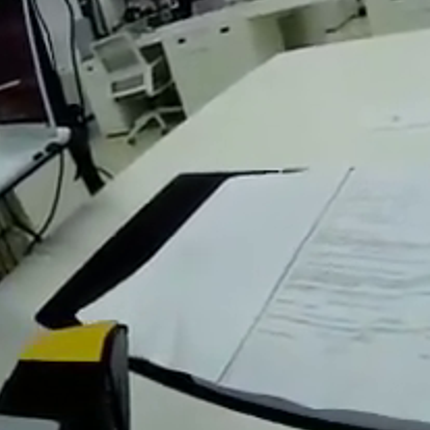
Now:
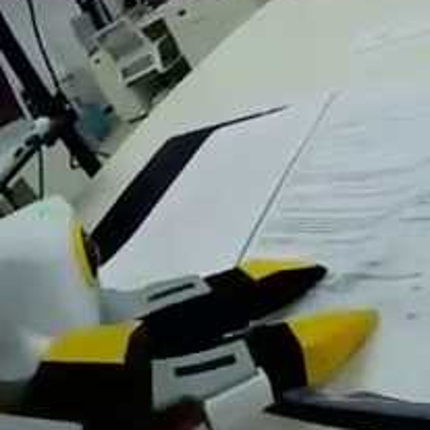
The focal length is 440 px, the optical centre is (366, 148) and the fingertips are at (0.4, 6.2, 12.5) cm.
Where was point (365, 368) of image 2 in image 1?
[381, 396]
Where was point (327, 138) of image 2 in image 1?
[346, 206]
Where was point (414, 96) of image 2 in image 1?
[427, 184]
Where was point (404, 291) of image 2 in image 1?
[418, 340]
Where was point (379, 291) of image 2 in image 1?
[395, 341]
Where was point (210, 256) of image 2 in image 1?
[238, 292]
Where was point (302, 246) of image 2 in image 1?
[325, 293]
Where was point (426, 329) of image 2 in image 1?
out of view
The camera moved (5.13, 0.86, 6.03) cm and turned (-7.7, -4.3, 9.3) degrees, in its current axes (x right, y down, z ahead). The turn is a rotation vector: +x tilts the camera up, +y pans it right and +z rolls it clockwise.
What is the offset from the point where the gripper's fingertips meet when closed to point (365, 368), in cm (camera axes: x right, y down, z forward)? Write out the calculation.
Same point in image 1: (381, 396)
Lens distortion: too large to triangulate
Estimated depth: about 18.4 cm
Right of the camera: about 0.0 cm
Down from the camera: about 10.1 cm
Offset = (right, down, depth) - fingertips = (0.0, 10.1, 18.4) - (0.4, 6.2, 12.5) = (-0.4, 3.9, 5.9) cm
Would the fingertips close on that exact spot? no
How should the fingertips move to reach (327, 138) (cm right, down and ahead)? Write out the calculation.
Same point in image 1: (346, 206)
Lens distortion: small
With the camera's turn undone = (346, 206) rotated by (7.7, 4.3, -9.3) degrees = (384, 147)
Disparity in x = 384 - 327 = 57 px
Pixels from centre = 384 - 366 = 18 px
Depth = (focal length * move right - pixels from centre * move ahead) / disparity = (440 * 5.13 - 18 * 6.03) / 57 = (2257.2 - 108.54) / 57 = 2148.66 / 57 = 37.7 cm
Right of the camera = (x - centre x) * depth / focal length = (327 - 366) * 37.7 / 440 = -3.3 cm
Down from the camera = (y - centre y) * depth / focal length = (138 - 148) * 37.7 / 440 = -0.9 cm
Offset = (right, down, depth) - fingertips = (-3.3, -0.9, 37.7) - (0.4, 6.2, 12.5) = (-3.7, -7.1, 25.2) cm
Would the fingertips close on that exact spot? no
